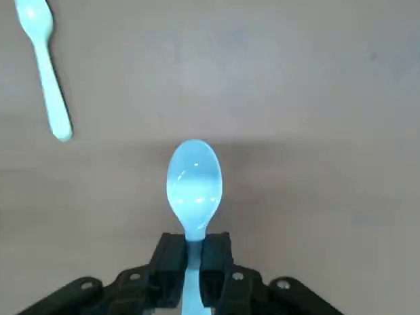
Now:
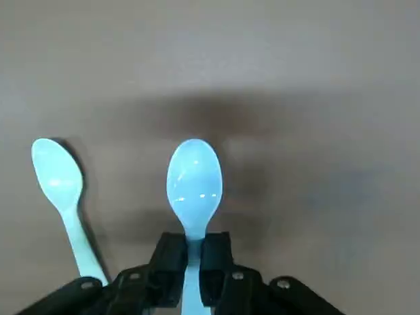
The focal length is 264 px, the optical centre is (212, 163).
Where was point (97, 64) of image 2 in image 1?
out of view
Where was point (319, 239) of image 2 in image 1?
[214, 70]
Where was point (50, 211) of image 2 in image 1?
[21, 38]
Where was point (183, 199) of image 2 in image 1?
moved
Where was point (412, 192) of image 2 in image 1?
[275, 36]
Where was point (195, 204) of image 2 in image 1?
moved
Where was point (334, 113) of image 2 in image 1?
out of view
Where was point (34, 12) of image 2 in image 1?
out of view
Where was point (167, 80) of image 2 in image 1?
out of view
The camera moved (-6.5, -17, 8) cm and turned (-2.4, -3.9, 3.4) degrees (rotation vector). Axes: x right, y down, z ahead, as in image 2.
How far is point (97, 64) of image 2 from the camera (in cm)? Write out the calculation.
Match in image 1: out of view, so can't triangulate
Depth by eye ~ 17.4 cm
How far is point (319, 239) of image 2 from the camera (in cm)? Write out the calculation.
Match in image 1: (214, 70)
Lens distortion: small
Corrected for the turn = (214, 70) rotated by (2.4, 3.9, -3.4) degrees = (226, 57)
Disparity in y = 57 - 239 = -182 px
Pixels from centre = 57 - 163 = -106 px
Depth = (focal length * move down - pixels from centre * move ahead) / disparity = (264 * (-17) - (-106) * 8) / (-182) = (-4488 - (-848)) / (-182) = -3640 / (-182) = 20.0 cm
